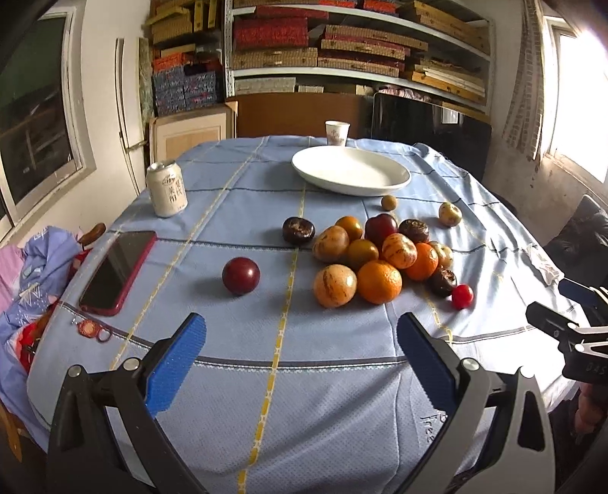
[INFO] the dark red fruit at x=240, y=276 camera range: 22.8 cm.
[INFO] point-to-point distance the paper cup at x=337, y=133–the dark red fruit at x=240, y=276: 56.1 cm.
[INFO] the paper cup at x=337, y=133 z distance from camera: 61.7 cm.
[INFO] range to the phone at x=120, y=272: 24.7 cm.
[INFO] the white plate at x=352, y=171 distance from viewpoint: 51.0 cm.
